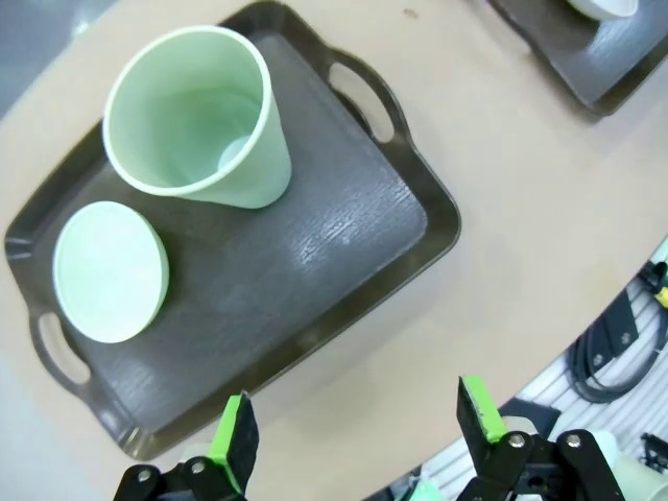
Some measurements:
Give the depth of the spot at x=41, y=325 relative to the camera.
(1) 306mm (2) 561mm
(1) 306mm
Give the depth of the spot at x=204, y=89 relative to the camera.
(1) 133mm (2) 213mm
(2) 213mm
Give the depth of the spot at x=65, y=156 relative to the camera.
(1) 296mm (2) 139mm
(1) 296mm
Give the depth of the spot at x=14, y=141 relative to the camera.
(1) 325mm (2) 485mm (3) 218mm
(1) 325mm
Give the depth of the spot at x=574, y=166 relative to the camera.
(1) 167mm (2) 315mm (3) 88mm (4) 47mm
(2) 315mm
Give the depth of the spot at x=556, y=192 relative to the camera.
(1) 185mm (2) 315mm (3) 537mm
(2) 315mm
